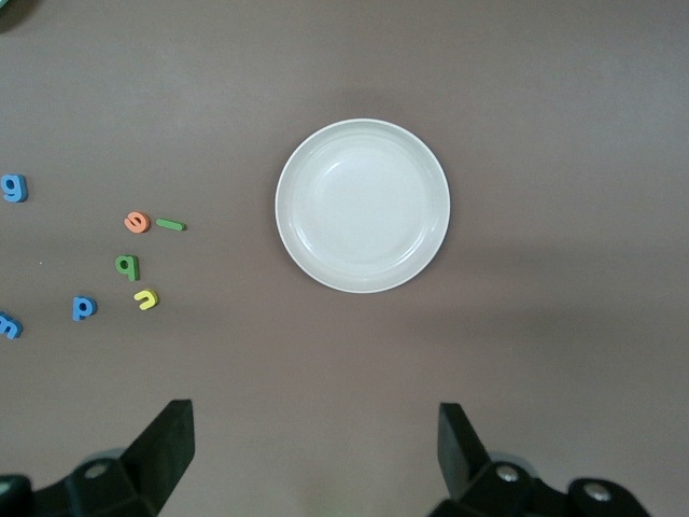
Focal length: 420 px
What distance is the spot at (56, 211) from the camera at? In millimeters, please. about 515 mm
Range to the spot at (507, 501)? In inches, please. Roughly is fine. about 4 in
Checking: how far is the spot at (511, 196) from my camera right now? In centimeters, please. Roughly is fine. about 49 cm
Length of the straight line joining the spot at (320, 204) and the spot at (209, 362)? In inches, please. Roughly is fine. about 10 in
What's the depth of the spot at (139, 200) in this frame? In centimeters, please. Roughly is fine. about 51 cm
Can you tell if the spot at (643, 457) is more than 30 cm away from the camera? yes
